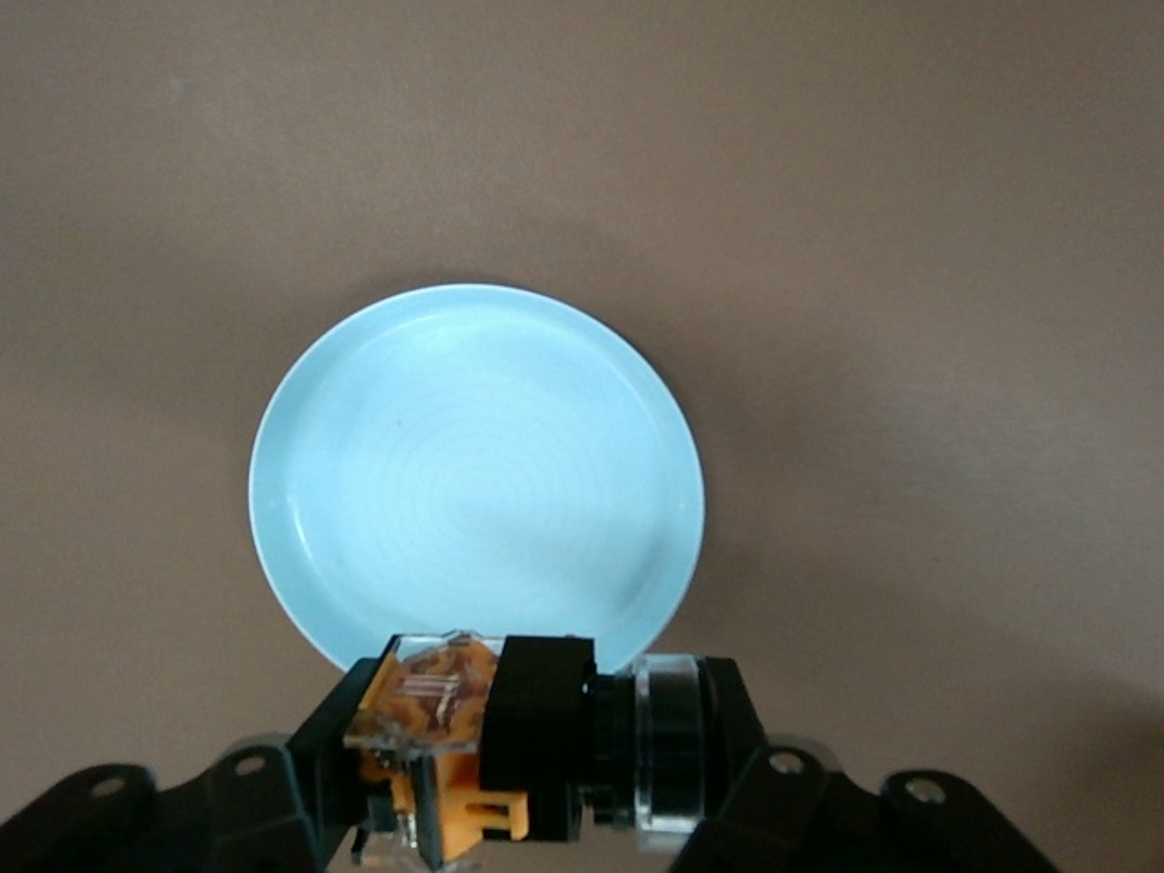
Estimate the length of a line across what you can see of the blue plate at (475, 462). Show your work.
Physical span ≈ 18.3 cm
Opposite edges: (251, 476), (701, 479)
Span in pixels = √((701 - 251)² + (479 - 476)²) = 450 px
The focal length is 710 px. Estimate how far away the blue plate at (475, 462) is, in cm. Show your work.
Depth = focal length × physical span / span in pixels = 710 × 18.3 / 450 = 28.9 cm
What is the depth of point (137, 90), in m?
0.267
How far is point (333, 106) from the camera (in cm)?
26.9
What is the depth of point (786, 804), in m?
0.101
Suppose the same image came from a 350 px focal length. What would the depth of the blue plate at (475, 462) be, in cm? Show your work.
Depth = focal length × physical span / span in pixels = 350 × 18.3 / 450 = 14.2 cm
